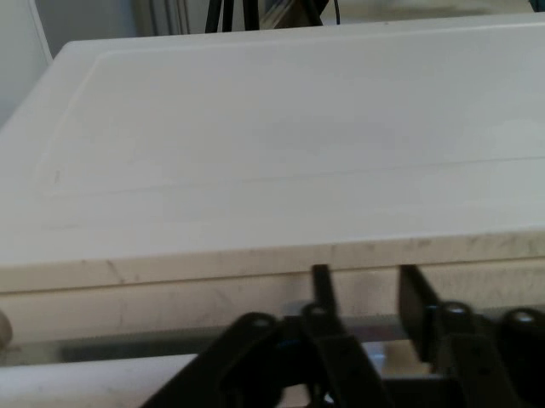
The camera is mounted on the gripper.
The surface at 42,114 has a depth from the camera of 33.9 cm.
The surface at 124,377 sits 20.0 cm from the camera.
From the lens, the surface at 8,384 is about 19.9 cm away.
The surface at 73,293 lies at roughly 22.9 cm from the camera.
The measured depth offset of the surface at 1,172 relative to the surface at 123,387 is 8.2 cm.
